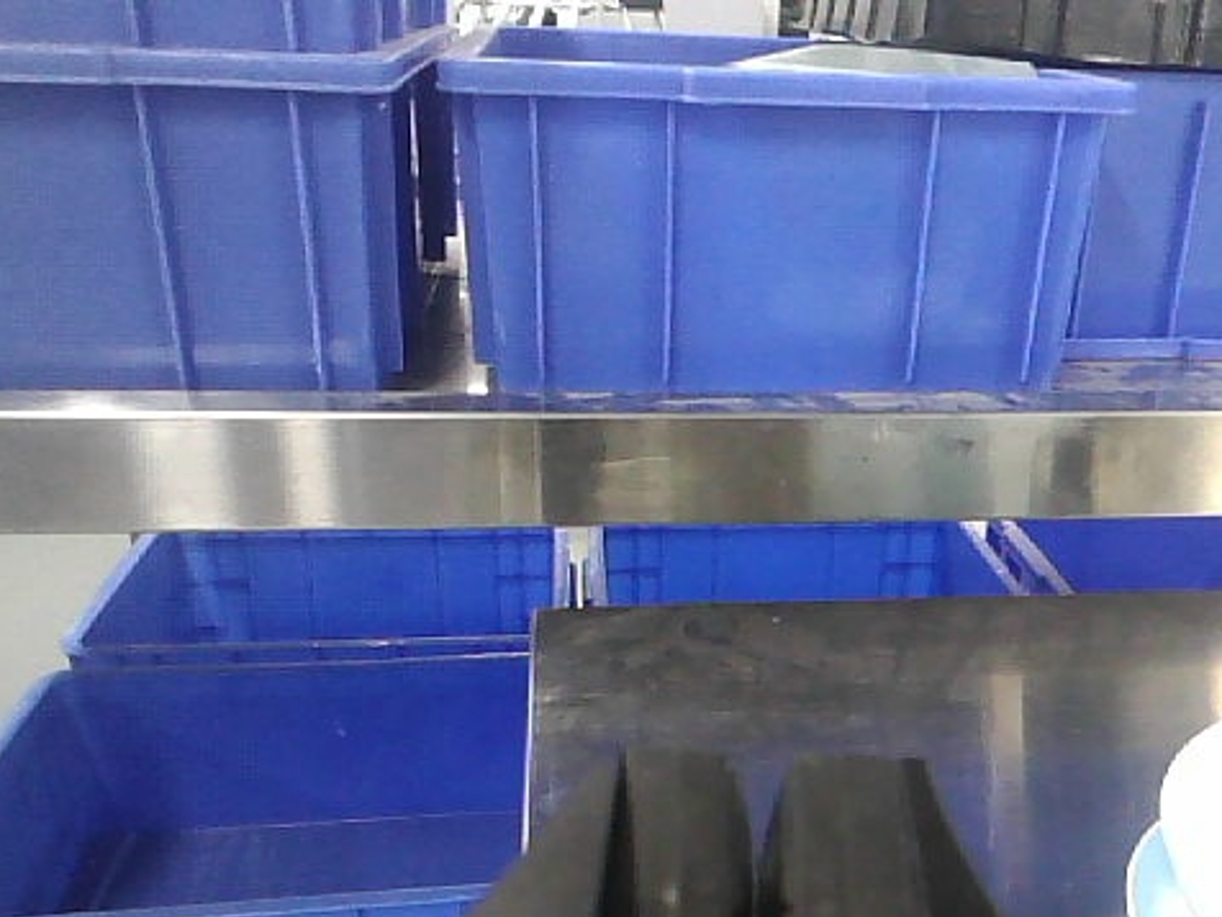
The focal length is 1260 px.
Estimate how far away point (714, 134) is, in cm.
62.2
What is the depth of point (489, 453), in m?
0.606
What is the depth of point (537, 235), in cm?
62.9
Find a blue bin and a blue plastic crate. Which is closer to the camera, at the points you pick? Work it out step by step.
Blue bin: at (191, 859), depth ≈ 109.0 cm
Blue plastic crate: at (697, 224), depth ≈ 64.0 cm
Compare the depths: 64.0 < 109.0
Closer: blue plastic crate
